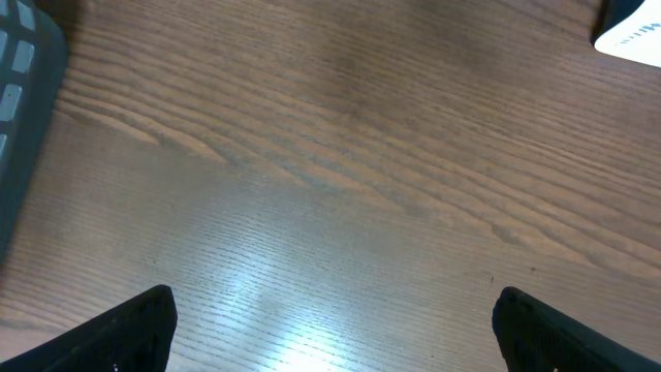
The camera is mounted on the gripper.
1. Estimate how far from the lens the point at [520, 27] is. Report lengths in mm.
289
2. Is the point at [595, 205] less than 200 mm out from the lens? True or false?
false
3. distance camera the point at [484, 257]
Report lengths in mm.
302
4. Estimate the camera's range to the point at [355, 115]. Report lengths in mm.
292
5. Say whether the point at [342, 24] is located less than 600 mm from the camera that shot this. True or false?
true
